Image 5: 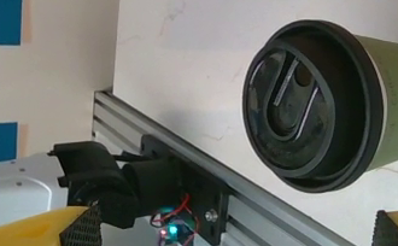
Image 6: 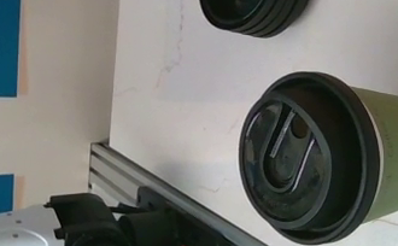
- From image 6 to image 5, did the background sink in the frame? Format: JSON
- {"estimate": "no"}
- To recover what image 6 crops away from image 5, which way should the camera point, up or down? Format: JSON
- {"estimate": "down"}
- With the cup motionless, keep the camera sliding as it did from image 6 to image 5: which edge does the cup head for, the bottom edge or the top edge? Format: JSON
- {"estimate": "the top edge"}
